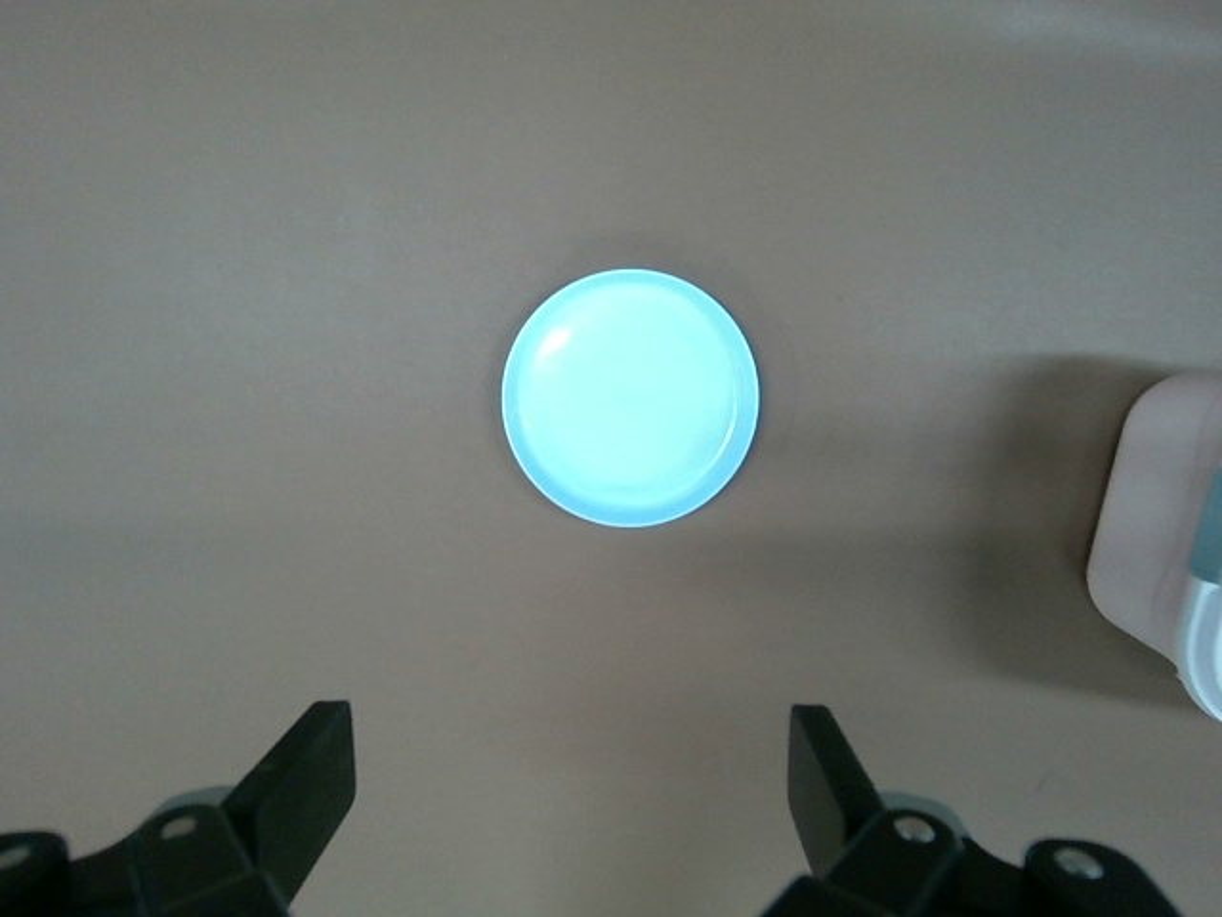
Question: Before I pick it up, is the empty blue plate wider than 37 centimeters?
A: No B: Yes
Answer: A

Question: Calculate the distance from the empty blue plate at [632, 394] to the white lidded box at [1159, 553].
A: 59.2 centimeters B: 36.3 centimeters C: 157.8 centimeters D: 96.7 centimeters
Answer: B

